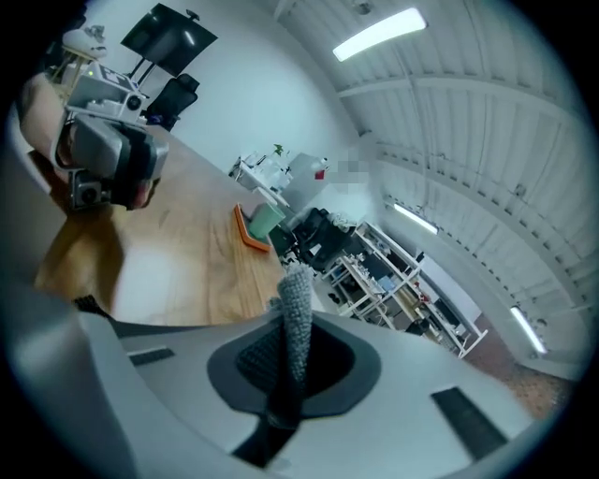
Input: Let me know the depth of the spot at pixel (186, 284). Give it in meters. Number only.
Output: 0.152
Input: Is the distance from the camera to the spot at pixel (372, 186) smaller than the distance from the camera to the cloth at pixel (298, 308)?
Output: no
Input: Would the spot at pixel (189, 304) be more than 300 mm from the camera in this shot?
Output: no
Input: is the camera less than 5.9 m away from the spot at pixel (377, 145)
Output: yes
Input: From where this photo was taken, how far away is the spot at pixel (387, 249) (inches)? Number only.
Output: 138.7
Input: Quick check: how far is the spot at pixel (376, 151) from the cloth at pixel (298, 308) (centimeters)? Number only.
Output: 362.2
